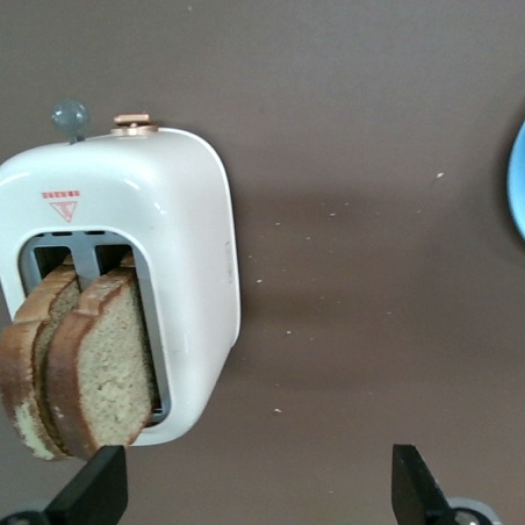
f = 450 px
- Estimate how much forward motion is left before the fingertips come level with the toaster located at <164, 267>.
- Around 128 mm forward.
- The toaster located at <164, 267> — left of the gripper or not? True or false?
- true
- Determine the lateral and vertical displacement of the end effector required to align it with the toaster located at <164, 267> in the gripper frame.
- Move the gripper 70 mm left and 61 mm up.
